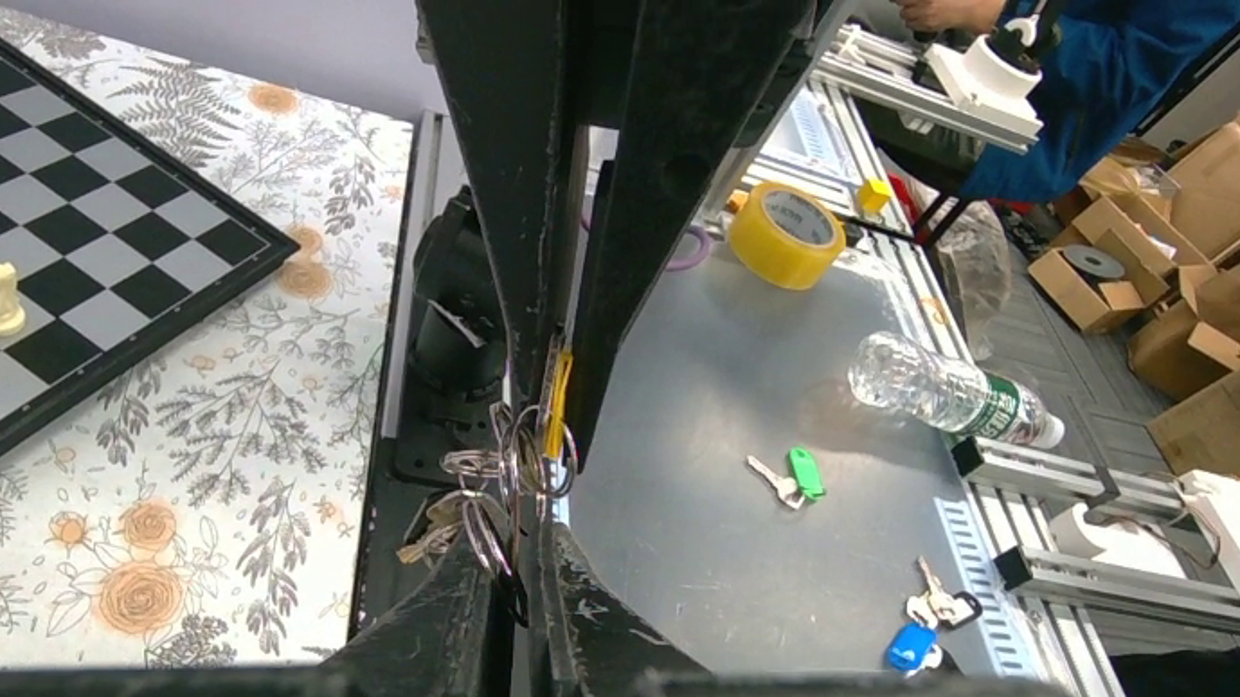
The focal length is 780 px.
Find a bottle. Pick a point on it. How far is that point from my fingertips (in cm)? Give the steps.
Where the fingertips would meet: pixel (521, 538), depth ≈ 14.9 cm
Bottle: pixel (907, 379), depth ≈ 65.8 cm
Forward = object depth - fingertip depth = 65.8 - 14.9 = 50.9 cm
Right of the fingertips ≈ 32.3 cm
Down from the fingertips ≈ -7.1 cm
Total distance = sqrt(forward^2 + right^2 + down^2) = sqrt(50.9^2 + 32.3^2 + (-7.1)^2) = 60.7 cm
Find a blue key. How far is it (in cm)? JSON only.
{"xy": [913, 640], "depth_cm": 54.6}
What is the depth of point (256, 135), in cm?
63.6
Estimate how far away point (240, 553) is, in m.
0.433
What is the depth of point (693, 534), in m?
0.547
